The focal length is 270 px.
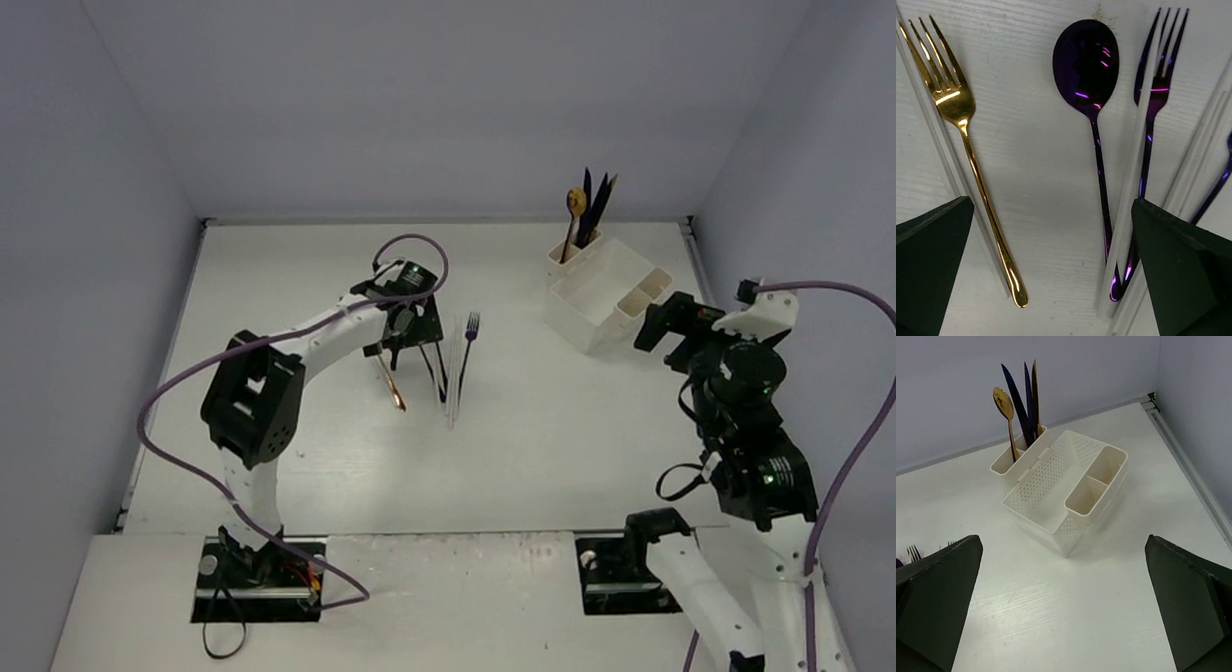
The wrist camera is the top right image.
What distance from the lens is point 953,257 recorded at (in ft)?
0.41

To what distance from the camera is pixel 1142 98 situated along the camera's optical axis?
0.18 meters

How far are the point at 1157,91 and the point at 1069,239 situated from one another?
12.2cm

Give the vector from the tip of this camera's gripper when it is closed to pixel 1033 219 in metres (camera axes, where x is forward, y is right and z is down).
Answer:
(0.051, -0.016, 0.018)

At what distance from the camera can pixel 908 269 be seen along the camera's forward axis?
8.9 centimetres

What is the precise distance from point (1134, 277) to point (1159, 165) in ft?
0.31

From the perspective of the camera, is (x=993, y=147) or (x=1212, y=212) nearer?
(x=993, y=147)

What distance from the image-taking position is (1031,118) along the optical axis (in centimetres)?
17.7

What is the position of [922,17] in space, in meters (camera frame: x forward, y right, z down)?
(0.155, -0.081, -0.085)

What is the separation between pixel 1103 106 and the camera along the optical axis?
169mm

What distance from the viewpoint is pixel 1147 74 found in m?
0.17

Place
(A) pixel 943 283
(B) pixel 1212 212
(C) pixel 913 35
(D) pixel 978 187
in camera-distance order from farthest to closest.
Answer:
(B) pixel 1212 212
(D) pixel 978 187
(C) pixel 913 35
(A) pixel 943 283

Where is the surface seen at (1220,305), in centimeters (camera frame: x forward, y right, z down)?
(6.8, 4.0, 3.5)

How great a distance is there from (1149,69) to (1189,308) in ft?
0.45

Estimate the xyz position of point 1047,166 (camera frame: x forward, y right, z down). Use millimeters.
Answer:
(188, -12, -1)

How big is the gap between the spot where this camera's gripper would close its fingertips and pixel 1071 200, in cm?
5.0

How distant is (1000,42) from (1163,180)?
0.14 m

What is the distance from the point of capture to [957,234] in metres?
0.13

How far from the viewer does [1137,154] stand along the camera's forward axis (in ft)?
0.62

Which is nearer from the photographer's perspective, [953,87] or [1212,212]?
[953,87]

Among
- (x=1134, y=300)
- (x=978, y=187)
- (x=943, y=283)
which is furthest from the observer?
(x=1134, y=300)

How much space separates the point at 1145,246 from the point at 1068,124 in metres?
0.09

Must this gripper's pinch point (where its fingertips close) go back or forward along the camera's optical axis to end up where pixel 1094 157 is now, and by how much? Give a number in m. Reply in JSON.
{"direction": "forward", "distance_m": 0.039}

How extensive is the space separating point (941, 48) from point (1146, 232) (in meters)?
0.15

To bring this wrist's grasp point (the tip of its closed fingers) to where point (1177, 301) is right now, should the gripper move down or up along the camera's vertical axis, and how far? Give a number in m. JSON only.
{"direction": "down", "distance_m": 0.027}

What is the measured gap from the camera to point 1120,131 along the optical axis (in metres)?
0.18

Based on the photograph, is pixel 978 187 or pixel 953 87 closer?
pixel 953 87
